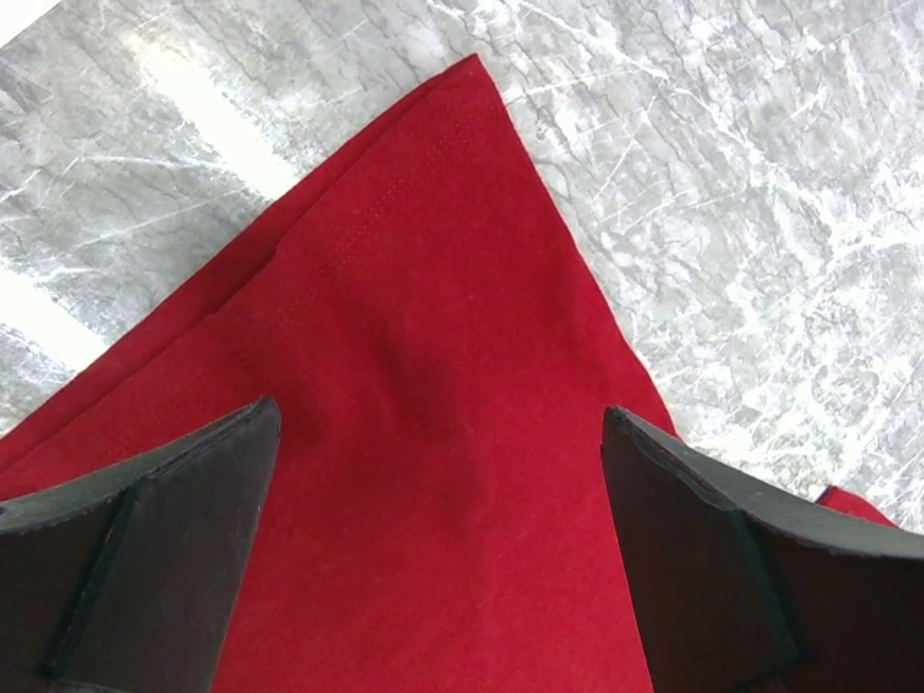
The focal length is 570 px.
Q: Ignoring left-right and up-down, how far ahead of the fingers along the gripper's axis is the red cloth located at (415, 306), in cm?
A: 8.5 centimeters
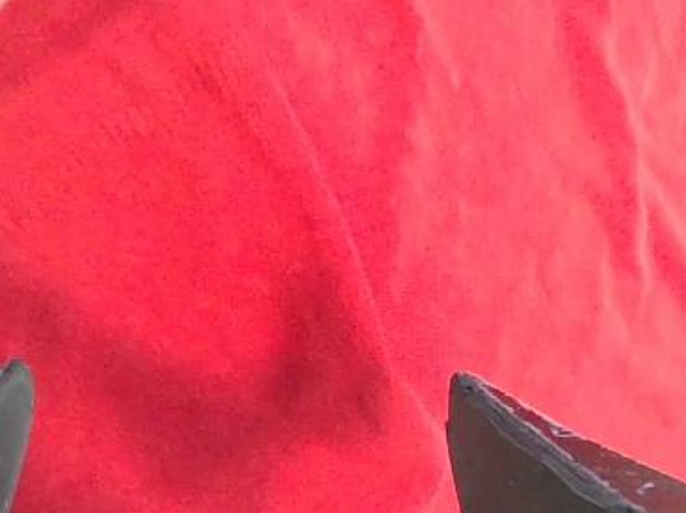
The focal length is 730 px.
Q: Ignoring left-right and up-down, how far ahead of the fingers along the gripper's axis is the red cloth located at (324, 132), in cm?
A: 9.1 centimeters
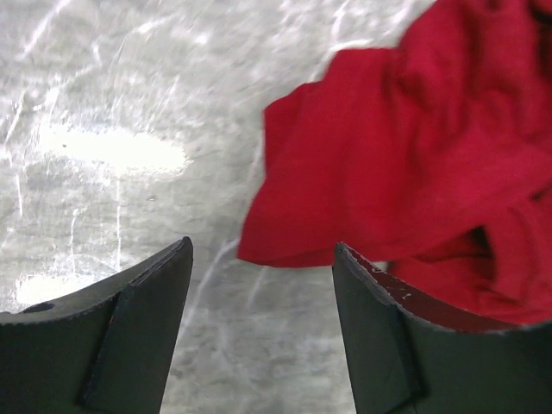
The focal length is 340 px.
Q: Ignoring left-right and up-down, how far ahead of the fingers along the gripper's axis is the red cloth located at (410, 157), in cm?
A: 8.1 centimeters
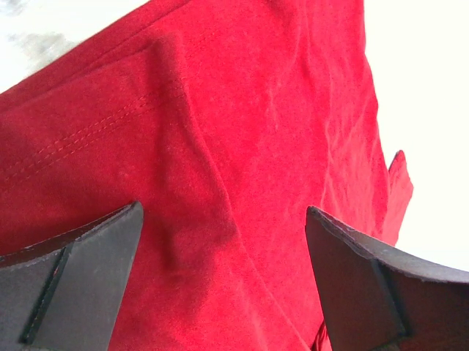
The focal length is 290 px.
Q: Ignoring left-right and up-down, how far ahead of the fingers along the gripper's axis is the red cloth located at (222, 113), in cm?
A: 6.2 centimeters
